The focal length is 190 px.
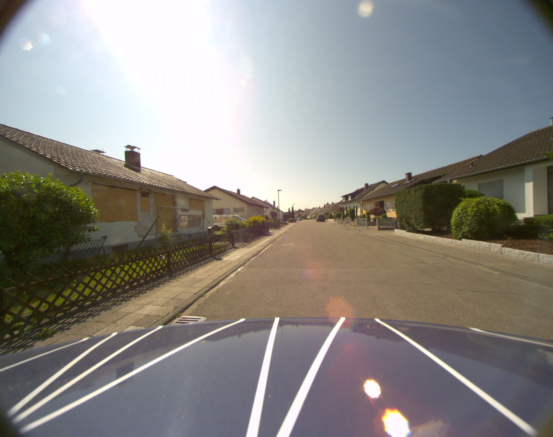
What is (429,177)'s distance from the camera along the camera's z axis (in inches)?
923

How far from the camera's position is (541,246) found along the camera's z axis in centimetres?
661

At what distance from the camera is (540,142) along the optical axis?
1171 centimetres

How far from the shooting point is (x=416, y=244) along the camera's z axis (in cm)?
1016

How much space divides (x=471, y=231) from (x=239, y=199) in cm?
2523

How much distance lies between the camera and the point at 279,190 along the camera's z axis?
2527 cm

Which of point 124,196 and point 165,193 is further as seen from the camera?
point 165,193

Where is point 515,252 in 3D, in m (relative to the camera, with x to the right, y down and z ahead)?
(7.87, 1.05, 6.41)

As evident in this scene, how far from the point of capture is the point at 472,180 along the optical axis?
1336 centimetres

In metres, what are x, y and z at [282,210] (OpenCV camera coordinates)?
(1.88, -3.91, 73.86)

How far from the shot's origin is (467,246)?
25.3 feet

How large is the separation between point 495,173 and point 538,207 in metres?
2.52

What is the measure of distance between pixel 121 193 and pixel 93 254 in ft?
9.87

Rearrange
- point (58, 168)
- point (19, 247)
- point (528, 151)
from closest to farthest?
point (19, 247), point (58, 168), point (528, 151)

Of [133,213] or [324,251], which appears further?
[133,213]

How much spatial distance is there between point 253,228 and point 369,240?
9.42 metres

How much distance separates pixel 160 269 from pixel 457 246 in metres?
11.6

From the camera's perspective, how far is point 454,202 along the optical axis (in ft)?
33.5

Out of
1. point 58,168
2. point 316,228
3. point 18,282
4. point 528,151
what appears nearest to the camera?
point 18,282

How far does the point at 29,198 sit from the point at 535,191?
1934 centimetres

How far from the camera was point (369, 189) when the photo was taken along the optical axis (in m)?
46.1

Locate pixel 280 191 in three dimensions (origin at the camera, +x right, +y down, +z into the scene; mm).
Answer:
(362, -3833, 25417)

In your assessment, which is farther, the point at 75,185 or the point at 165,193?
the point at 165,193
